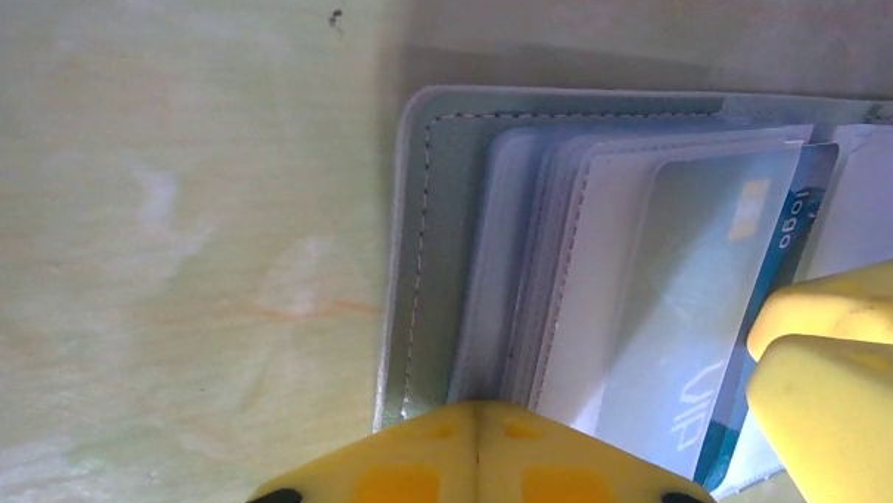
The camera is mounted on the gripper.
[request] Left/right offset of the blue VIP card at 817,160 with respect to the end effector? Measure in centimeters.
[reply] 6.3 cm right
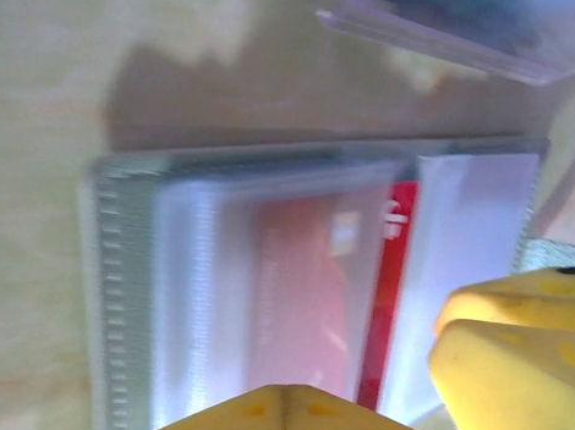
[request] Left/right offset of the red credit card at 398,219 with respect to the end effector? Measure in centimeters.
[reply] 2.9 cm right
